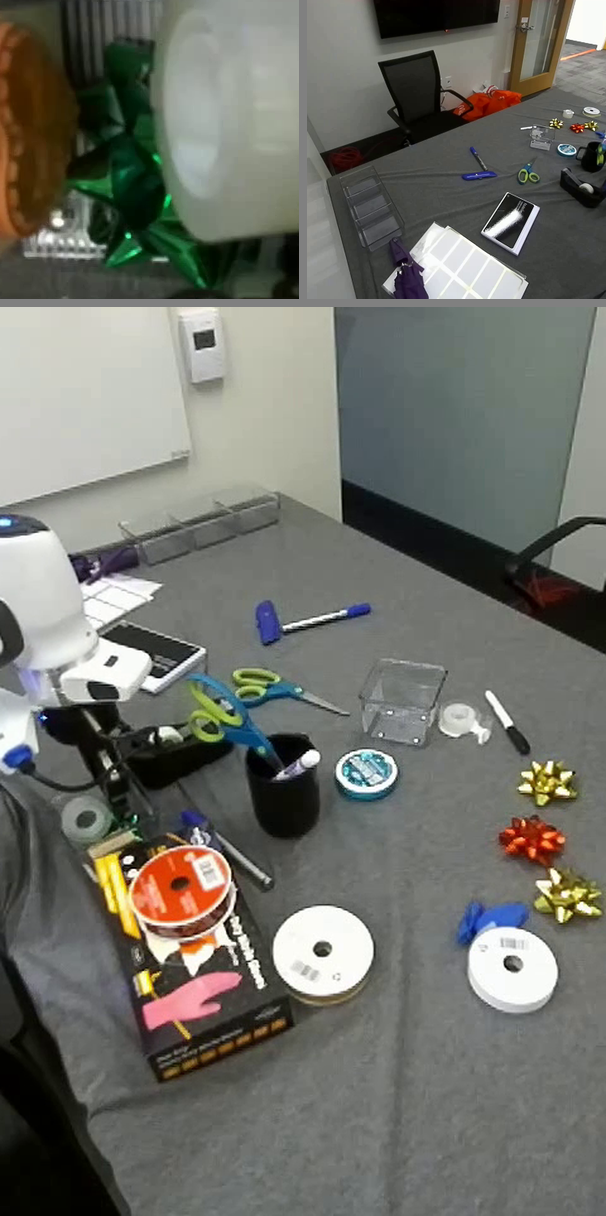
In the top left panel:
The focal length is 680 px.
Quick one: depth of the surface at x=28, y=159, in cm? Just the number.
15.2
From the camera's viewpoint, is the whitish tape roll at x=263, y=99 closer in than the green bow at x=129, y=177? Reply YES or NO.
YES
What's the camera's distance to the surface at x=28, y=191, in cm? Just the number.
15.3
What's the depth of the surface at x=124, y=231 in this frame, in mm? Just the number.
181
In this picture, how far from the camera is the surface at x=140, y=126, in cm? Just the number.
18.1
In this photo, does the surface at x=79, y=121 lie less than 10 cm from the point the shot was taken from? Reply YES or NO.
NO
